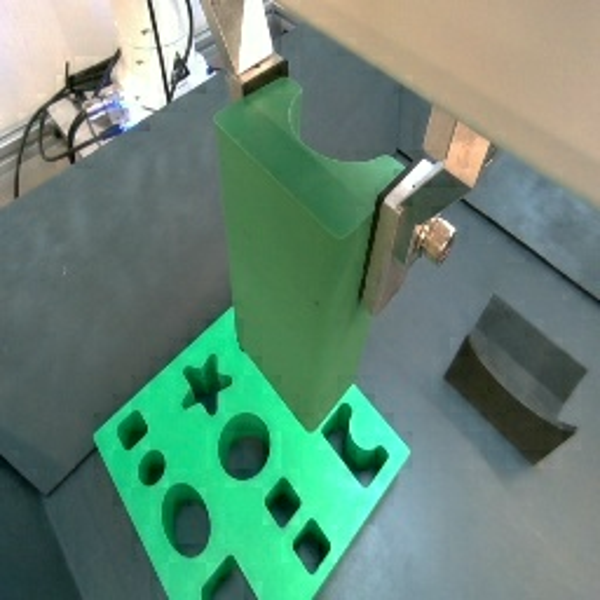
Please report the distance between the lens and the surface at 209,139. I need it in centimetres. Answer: Around 46.5 cm.
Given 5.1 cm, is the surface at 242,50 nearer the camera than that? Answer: Nope
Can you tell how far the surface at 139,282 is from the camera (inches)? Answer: Estimated at 16.8 in.
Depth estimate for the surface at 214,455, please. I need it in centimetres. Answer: The camera is 36.4 cm from the surface at 214,455.
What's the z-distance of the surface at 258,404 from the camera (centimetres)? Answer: Close to 38.9 cm.
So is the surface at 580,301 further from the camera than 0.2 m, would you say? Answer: Yep
